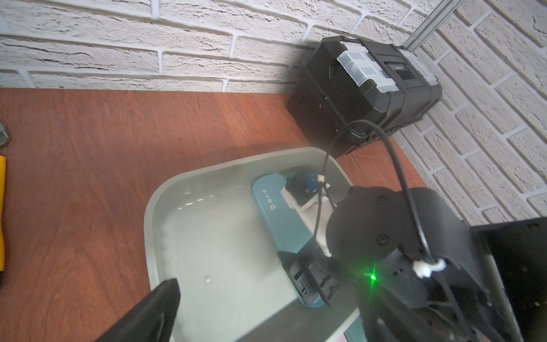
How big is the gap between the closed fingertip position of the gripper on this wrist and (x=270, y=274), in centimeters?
22.3

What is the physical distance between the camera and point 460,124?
1.855ft

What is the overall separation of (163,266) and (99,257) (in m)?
0.077

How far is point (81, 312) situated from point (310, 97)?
0.478m

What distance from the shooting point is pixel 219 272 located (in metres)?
0.273

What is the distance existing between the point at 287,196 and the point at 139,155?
25.7cm

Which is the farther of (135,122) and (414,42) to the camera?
(414,42)

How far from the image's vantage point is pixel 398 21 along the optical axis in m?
0.532

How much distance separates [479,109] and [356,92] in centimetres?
45.9

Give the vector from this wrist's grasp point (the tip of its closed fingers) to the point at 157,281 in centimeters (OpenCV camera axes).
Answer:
(-11.6, 5.3, 10.2)

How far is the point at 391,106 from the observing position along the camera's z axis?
0.352m

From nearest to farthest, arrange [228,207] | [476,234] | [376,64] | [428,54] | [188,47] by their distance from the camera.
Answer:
1. [476,234]
2. [228,207]
3. [188,47]
4. [376,64]
5. [428,54]

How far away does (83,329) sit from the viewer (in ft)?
0.673

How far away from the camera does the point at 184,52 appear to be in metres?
0.357

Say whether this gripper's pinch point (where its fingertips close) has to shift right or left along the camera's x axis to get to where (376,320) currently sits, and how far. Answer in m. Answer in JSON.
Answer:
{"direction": "right", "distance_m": 0.045}

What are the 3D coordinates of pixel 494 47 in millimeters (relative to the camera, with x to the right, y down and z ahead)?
(580, -309, 494)

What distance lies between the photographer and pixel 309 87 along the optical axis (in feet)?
1.374

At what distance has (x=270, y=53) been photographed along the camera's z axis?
438 millimetres

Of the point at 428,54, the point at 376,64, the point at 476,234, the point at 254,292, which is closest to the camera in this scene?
the point at 476,234

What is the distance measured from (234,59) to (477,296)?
0.471m

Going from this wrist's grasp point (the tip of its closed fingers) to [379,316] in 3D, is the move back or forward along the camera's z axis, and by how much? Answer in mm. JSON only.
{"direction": "back", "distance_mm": 17}

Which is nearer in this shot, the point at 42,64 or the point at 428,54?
the point at 42,64

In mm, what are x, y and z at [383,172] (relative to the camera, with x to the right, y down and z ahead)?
(327, -5, 550)

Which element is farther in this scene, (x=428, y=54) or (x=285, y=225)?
(x=428, y=54)

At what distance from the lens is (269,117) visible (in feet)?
1.544

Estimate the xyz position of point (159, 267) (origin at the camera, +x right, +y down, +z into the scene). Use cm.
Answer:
(-12.5, 9.8, 21.6)

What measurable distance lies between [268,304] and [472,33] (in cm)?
80.6
